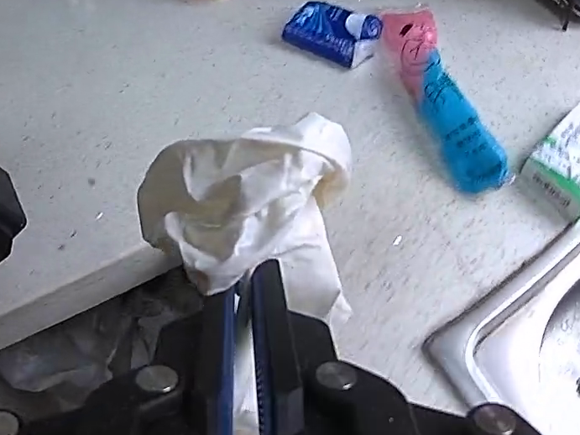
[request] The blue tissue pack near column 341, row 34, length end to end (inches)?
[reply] 3.0 inches
